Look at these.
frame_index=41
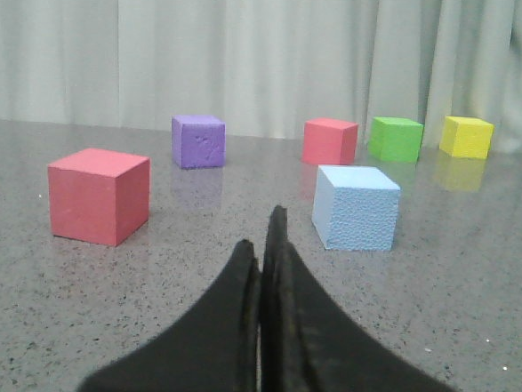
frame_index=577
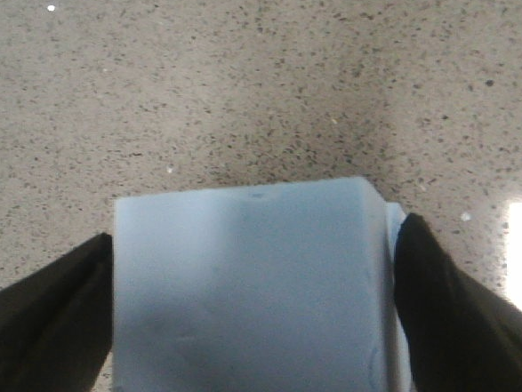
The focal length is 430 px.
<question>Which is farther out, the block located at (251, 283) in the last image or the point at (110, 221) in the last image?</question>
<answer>The point at (110, 221) in the last image</answer>
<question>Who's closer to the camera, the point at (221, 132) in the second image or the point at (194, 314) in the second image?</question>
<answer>The point at (194, 314) in the second image</answer>
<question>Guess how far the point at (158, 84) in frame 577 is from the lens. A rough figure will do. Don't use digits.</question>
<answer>Twenty-five centimetres</answer>
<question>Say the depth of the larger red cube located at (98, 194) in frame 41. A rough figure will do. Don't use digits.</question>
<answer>Thirty-five centimetres</answer>
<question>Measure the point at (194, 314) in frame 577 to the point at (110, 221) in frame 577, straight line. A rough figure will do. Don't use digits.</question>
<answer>Seventeen centimetres</answer>
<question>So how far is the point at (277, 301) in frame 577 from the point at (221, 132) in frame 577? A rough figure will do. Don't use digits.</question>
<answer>Fifteen centimetres</answer>
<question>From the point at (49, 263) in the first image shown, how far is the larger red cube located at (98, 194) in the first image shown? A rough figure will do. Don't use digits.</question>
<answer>Six centimetres</answer>
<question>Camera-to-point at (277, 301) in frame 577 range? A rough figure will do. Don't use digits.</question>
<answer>Nine centimetres</answer>
